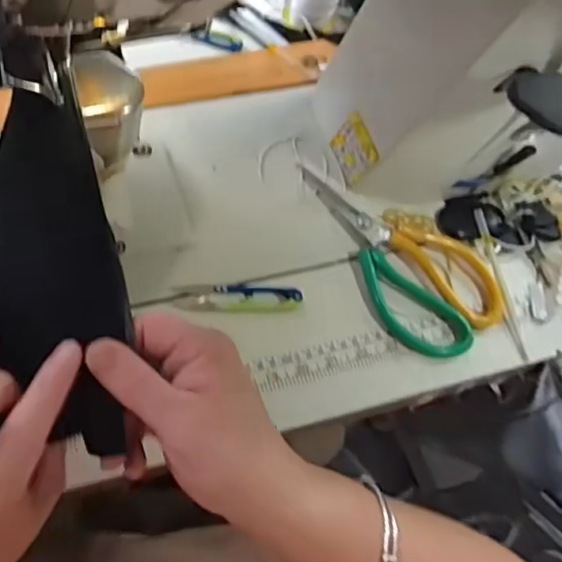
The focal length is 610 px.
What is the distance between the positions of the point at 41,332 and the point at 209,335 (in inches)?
3.29

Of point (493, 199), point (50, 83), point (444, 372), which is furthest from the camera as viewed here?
point (493, 199)

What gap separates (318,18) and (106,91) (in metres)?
0.395

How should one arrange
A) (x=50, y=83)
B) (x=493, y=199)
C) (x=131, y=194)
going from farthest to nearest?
(x=493, y=199)
(x=131, y=194)
(x=50, y=83)

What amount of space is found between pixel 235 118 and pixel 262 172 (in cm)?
5.8

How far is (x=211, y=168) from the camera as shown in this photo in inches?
20.96

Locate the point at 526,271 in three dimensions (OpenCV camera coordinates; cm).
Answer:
(19.7, -1.7, 58.6)

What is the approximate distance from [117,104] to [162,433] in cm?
18.1

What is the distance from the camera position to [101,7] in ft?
0.799

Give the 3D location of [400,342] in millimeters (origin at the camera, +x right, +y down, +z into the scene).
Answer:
(85, 41, 530)

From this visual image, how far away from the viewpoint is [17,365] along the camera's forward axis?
286mm

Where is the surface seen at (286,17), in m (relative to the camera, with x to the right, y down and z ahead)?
(0.005, -0.297, 0.661)

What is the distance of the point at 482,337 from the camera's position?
551 millimetres

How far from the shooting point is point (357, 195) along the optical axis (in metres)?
0.566

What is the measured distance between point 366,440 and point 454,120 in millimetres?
796

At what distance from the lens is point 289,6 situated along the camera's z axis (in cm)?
66.3

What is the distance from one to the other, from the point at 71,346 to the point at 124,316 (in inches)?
1.17

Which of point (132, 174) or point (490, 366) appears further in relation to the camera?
point (490, 366)

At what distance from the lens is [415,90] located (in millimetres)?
480

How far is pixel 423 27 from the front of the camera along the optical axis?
445 mm

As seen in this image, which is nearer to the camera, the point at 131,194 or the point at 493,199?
the point at 131,194

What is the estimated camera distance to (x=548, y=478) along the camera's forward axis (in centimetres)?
64.7
